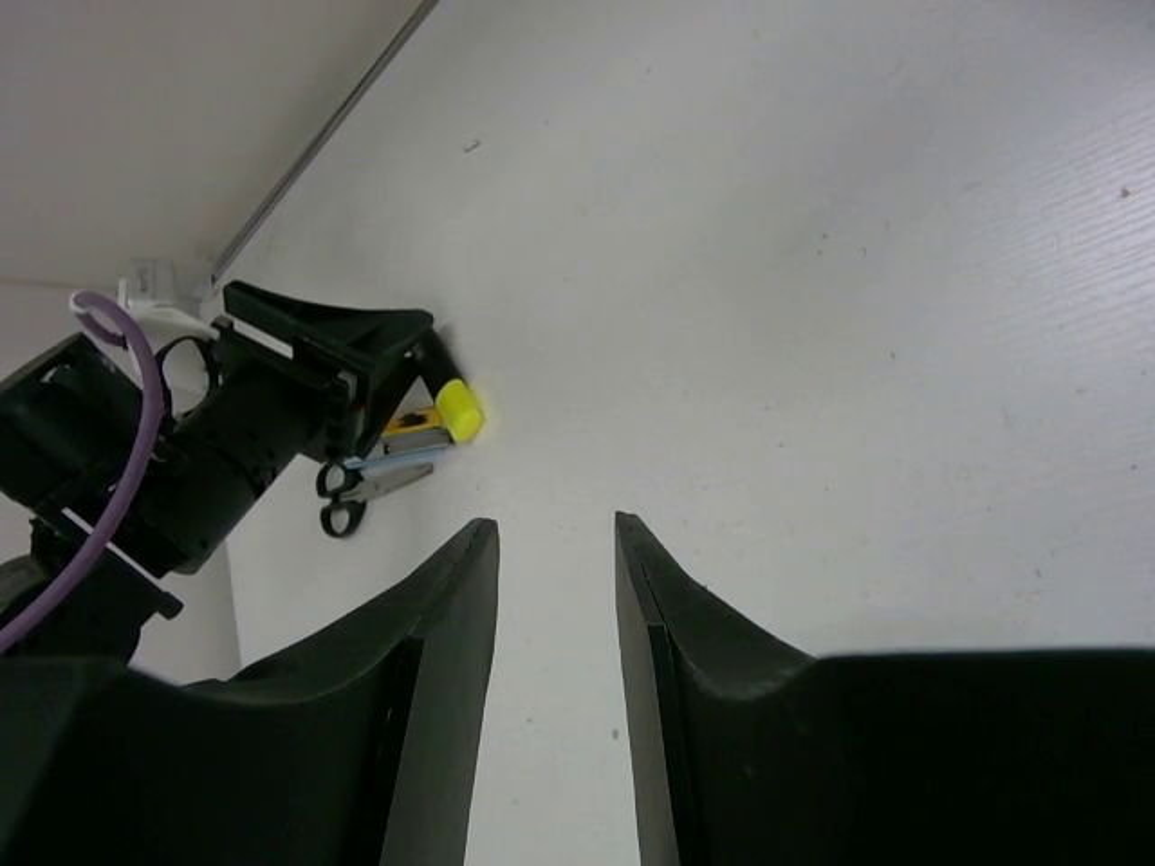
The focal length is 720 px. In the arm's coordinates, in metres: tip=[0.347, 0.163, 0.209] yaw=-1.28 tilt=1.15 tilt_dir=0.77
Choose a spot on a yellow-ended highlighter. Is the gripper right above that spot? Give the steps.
Yellow-ended highlighter: at (455, 401)
Going straight down, the gripper lands at: (904, 508)
Offset right in the picture ≈ -0.267 m
Offset up in the picture ≈ 0.065 m
Picture right, in the arm's axes = (cos(yaw), sin(yaw)) = (cos(-1.28), sin(-1.28)) = (0.287, -0.958)
Picture up, in the arm's axes = (-sin(yaw), cos(yaw)) = (0.958, 0.287)
Move = offset right × picture right + offset up × picture up = -0.267 × (0.287, -0.958) + 0.065 × (0.958, 0.287) = (-0.014, 0.274) m
Goal = tip + move = (0.347, 0.163) + (-0.014, 0.274) = (0.333, 0.437) m
Length of the move = √((-0.014)² + 0.274²) = 0.274 m
Lined up (within 0.02 m)? 0.274 ≥ 0.02, so no
